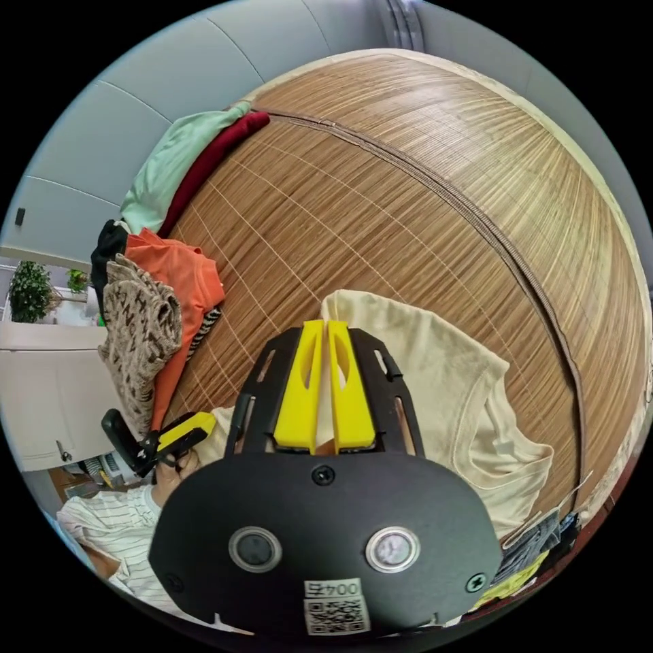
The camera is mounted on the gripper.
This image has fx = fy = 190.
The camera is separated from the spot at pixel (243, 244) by 0.242 metres.
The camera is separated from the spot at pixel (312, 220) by 0.215 metres.
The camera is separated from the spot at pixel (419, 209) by 0.179 metres.
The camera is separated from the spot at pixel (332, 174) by 0.210 metres.
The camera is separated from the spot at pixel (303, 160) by 0.222 metres.
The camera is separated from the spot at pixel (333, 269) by 0.206 metres.
